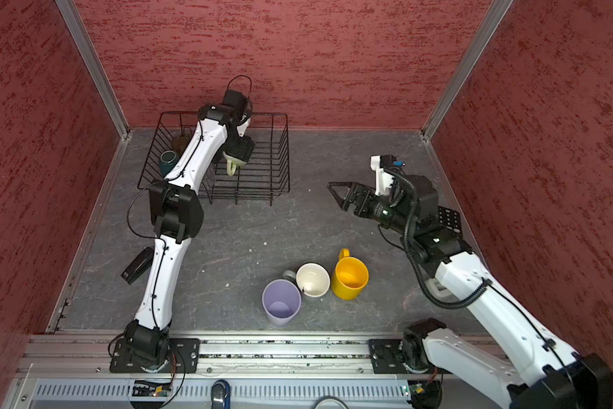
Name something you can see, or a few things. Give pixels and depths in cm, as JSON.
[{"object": "yellow mug", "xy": [350, 276], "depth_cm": 86.4}, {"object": "lavender cup", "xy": [281, 300], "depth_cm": 83.1}, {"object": "grey mug cream inside", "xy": [314, 278], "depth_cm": 85.9}]
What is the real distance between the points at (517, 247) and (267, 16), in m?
0.927
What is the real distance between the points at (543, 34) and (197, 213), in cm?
92.3
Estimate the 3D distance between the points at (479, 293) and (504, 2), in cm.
83.3
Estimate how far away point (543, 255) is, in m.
0.765
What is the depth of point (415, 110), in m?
1.212
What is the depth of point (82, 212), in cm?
100.7
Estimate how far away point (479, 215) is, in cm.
99.3
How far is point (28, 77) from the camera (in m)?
0.766
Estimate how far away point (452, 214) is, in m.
0.997
